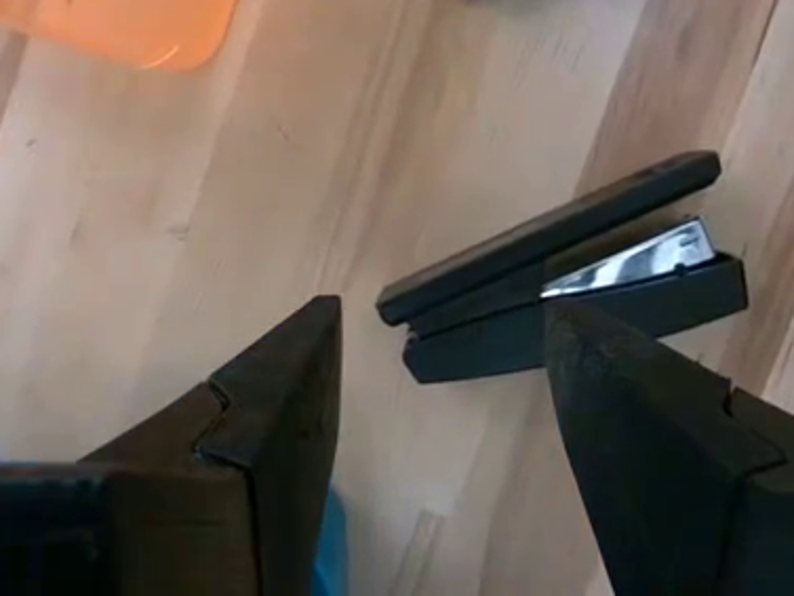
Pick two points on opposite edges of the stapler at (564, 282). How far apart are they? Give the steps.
Real span ≈ 10.4 cm
Edge pixels: (409, 336), (706, 233)
Span in the image = sqrt((706 - 409)^2 + (336 - 233)^2) = 314 px
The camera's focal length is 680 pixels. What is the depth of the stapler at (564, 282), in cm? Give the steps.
Distance = focal length * real span / span in the image = 680 * 10.4 / 314 = 22.5 cm
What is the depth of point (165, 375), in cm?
27.1
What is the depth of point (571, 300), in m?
0.23
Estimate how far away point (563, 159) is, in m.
0.25
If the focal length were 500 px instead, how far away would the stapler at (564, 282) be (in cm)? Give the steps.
Distance = focal length * real span / span in the image = 500 * 10.4 / 314 = 16.6 cm
